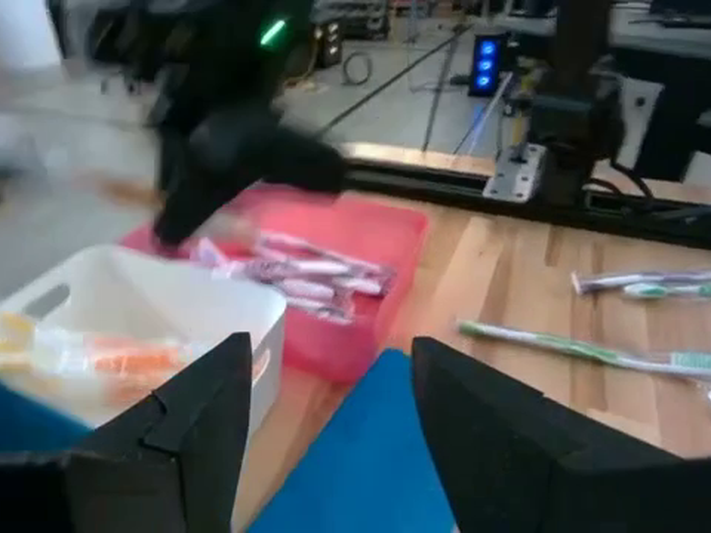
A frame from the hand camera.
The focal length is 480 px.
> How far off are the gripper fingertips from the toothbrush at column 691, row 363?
39.0 cm
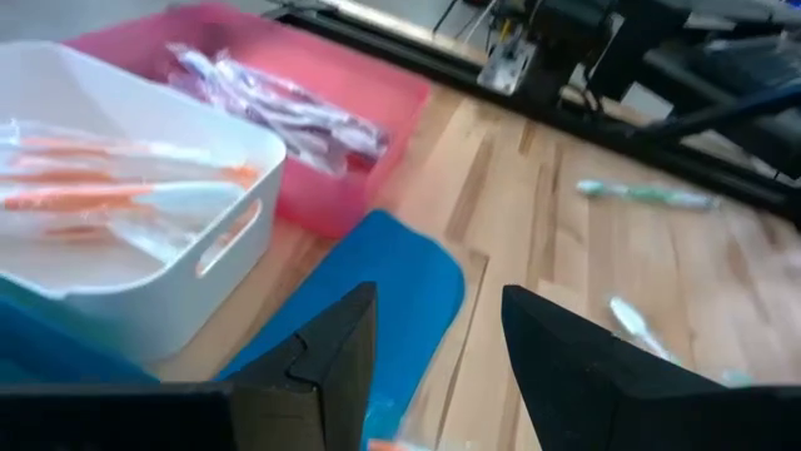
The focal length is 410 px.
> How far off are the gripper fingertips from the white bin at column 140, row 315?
14.8 cm
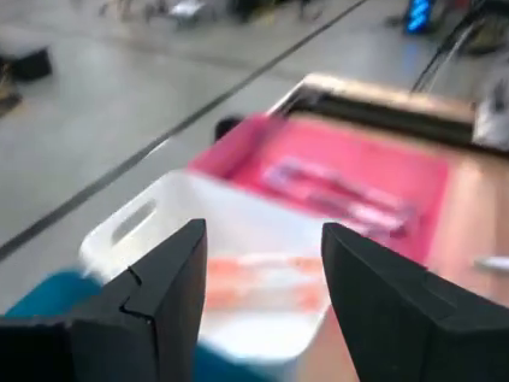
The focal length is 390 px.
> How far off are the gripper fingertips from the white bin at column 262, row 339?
25.4 cm
